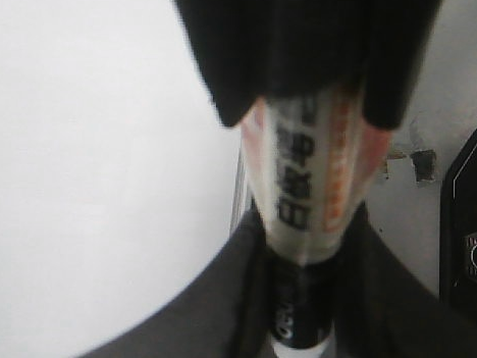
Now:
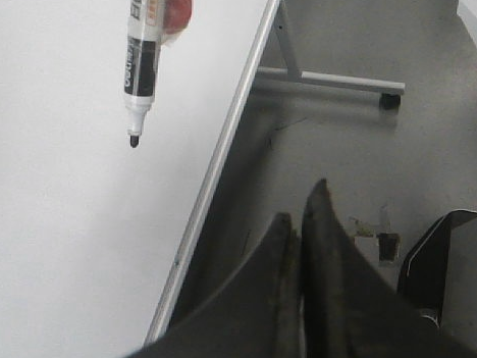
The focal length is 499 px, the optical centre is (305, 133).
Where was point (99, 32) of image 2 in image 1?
[50, 26]
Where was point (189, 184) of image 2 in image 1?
[219, 196]
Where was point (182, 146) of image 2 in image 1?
[201, 151]
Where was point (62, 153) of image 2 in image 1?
[45, 214]
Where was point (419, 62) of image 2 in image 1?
out of view
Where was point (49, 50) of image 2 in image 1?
out of view
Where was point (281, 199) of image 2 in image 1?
hidden
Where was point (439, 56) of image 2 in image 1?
out of view
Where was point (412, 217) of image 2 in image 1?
[445, 129]
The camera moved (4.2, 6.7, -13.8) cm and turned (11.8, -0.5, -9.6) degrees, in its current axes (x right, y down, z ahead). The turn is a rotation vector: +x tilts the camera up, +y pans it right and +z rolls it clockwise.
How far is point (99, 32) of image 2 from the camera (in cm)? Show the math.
Same point in image 1: (50, 26)
Lens distortion: small
Without the rotation = (50, 26) rotated by (-11.8, 0.5, 9.6) degrees = (75, 91)
Disparity in y = 91 − 32 = 59 px
Pixels from centre = 91 − 133 = -42 px
Depth = (focal length × move down − pixels from centre × move ahead) / disparity = (499 × 6.7 − (-42) × (-13.8)) / 59 = (3343.3 − 579.6) / 59 = 2763.7 / 59 = 46.8 cm
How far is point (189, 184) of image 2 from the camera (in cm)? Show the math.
Same point in image 1: (219, 196)
Lens distortion: small
Without the rotation = (219, 196) rotated by (-11.8, 0.5, 9.6) degrees = (201, 288)
Disparity in y = 288 − 184 = 104 px
Pixels from centre = 288 − 133 = 155 px
Depth = (focal length × move down − pixels from centre × move ahead) / disparity = (499 × 6.7 − 155 × (-13.8)) / 104 = (3343.3 − (-2139)) / 104 = 5482.3 / 104 = 52.7 cm
